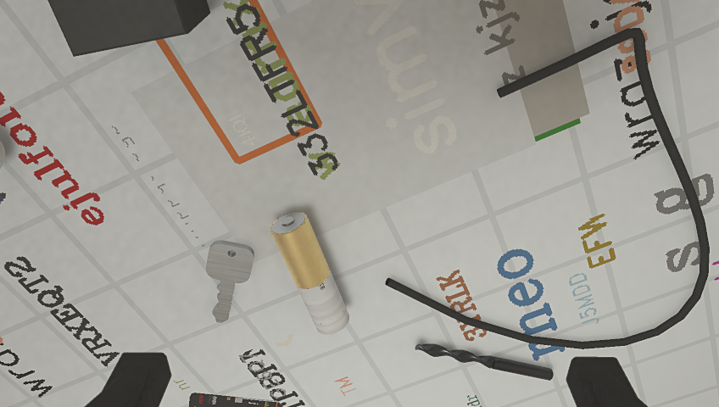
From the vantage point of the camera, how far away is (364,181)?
0.242 metres

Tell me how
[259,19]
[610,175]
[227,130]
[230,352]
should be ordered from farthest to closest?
[230,352] → [610,175] → [227,130] → [259,19]

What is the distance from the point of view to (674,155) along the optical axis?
0.239m

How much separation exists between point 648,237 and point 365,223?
14.7cm

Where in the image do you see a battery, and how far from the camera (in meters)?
(310,272), 0.244 meters

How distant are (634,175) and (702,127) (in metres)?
0.035

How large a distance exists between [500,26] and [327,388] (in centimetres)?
22.1

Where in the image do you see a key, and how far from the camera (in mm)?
(228, 272), 260 mm

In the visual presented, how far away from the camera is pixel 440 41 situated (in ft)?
0.694

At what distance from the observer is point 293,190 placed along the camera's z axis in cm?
24.2

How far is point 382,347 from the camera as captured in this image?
0.969 feet

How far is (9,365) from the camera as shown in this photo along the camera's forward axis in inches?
11.31

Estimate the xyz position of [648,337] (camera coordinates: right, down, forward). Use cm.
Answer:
(16.5, 7.7, 29.7)

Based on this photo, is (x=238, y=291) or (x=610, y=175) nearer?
(x=610, y=175)

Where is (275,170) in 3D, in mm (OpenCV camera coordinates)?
(-38, -15, 236)

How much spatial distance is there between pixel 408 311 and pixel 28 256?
0.193 metres

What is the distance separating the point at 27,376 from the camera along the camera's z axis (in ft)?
0.958

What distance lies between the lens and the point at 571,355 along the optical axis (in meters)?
0.307

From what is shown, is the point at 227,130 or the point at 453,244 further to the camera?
the point at 453,244
